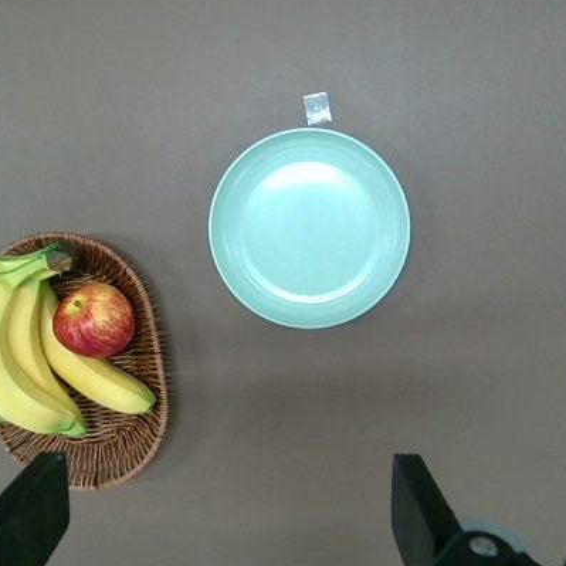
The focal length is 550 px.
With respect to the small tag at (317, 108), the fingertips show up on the left side of the frame.
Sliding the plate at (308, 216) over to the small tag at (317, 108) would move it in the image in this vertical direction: up.
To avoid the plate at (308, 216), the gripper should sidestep left.
